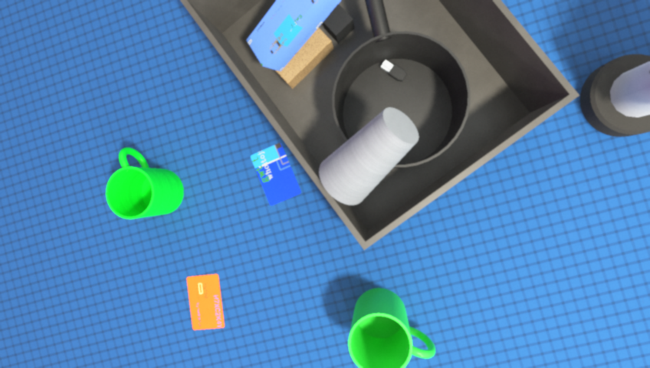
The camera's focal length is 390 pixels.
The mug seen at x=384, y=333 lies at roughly twenty-three inches from the camera.
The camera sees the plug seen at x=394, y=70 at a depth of twenty-two inches.
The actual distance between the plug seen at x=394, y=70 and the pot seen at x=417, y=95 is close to two inches.
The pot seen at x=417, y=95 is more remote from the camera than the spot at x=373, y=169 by six inches.
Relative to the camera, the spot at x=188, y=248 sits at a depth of twenty-five inches.
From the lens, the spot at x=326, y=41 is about twenty-two inches away.
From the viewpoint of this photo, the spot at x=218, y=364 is twenty-four inches away.
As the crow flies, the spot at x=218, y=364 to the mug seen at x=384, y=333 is eleven inches.
